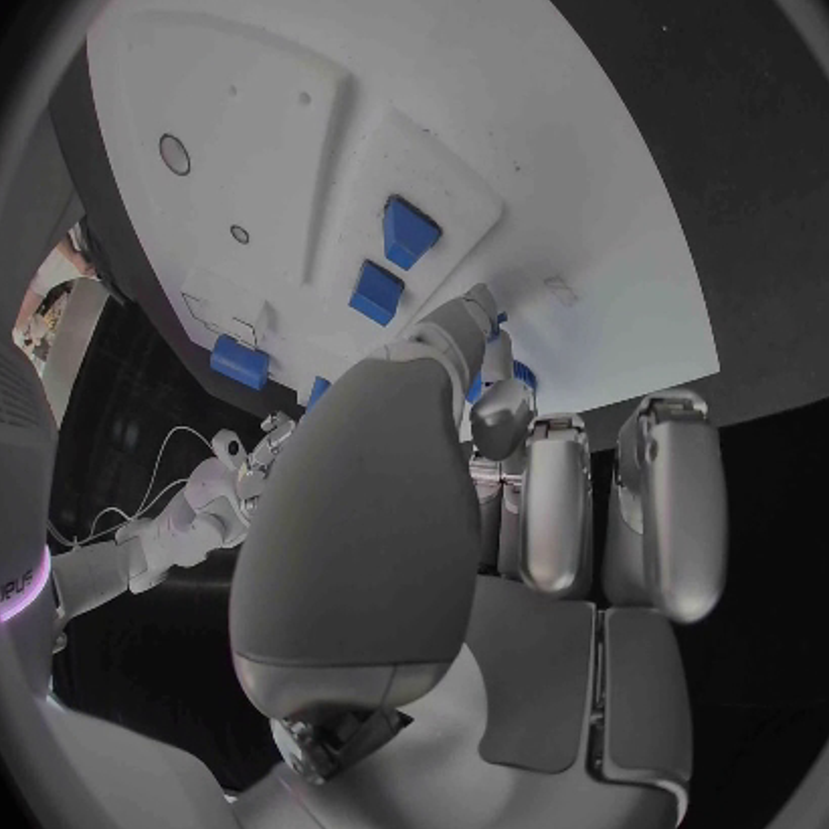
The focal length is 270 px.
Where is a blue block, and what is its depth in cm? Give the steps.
Pixel: (409, 231)
Edges: (386, 257), (419, 211)
Apparent span = sqrt((419 - 386)**2 + (257 - 211)**2) = 57 px
Physical span ~ 2.0 cm
Depth = focal length * physical span / apparent span = 270 * 2.0 / 57 = 9.5 cm
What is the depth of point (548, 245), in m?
0.104
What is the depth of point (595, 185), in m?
0.077
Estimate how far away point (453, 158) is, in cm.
8.0
